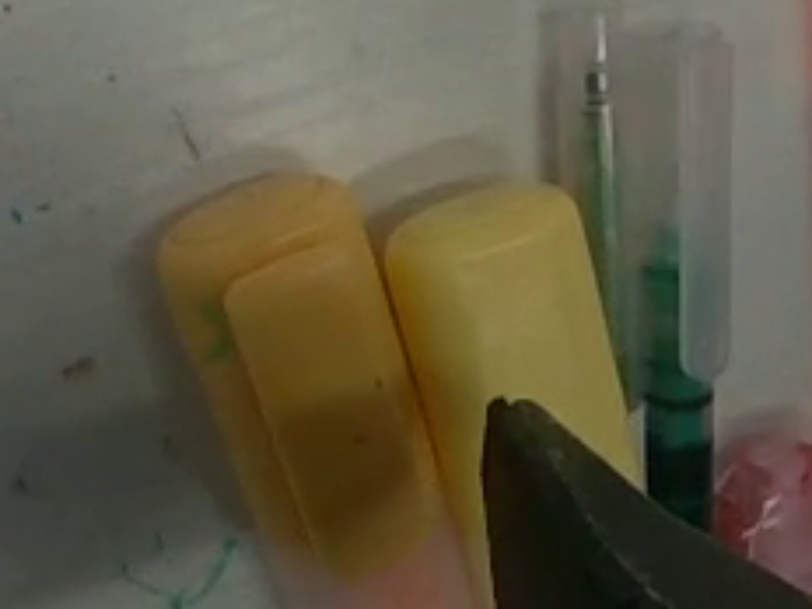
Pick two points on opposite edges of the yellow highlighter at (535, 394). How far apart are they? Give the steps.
Physical span ~ 2.3 cm
Opposite edges: (430, 424), (618, 371)
Span in the image = sqrt((618 - 430)**2 + (424 - 371)**2) = 195 px
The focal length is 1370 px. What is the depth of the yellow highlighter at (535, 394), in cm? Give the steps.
Distance = focal length * physical span / span in the image = 1370 * 2.3 / 195 = 16.2 cm
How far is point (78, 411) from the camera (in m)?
0.161
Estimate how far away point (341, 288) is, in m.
0.149
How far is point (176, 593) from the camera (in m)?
0.172
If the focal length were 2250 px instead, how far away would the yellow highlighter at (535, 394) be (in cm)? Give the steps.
Distance = focal length * physical span / span in the image = 2250 * 2.3 / 195 = 26.5 cm
